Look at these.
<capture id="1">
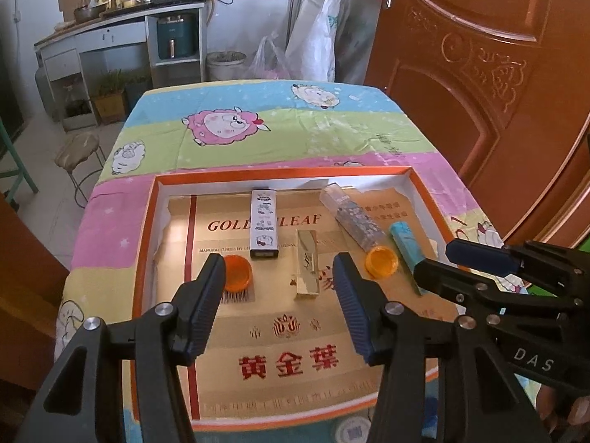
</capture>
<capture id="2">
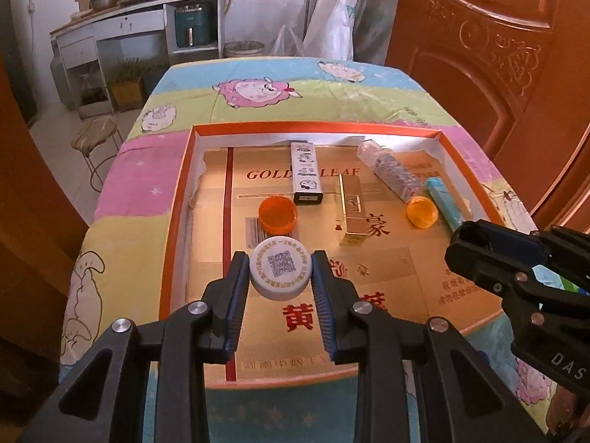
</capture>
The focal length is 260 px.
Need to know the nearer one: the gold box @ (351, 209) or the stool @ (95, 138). the gold box
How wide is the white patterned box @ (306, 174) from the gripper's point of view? approximately 2.5 centimeters
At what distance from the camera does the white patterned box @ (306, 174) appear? approximately 22.8 centimeters
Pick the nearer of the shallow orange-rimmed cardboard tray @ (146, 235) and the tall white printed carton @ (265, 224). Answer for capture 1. the shallow orange-rimmed cardboard tray
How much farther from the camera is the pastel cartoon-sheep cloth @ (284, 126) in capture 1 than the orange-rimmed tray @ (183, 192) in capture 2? 18.1 centimeters
